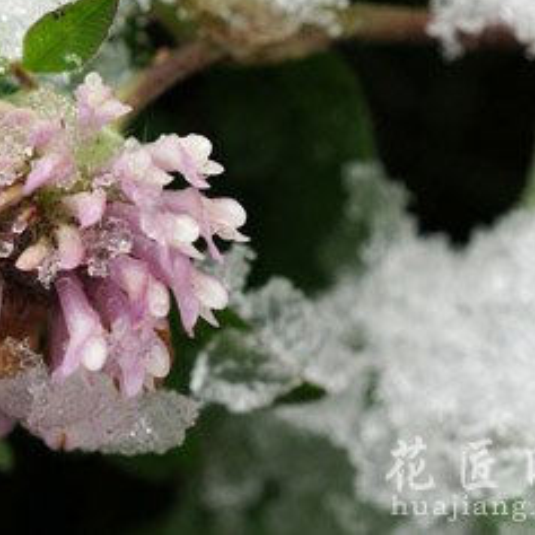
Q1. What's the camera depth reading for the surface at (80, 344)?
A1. 13.5 centimetres, roughly.

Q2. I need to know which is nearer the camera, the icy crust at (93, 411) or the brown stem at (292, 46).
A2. Looks like the icy crust.

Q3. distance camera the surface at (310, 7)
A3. Depth: 16.0 centimetres.

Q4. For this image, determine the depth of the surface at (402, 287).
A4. Maybe 17.3 centimetres.

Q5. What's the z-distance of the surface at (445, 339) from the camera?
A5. 16.8 centimetres.

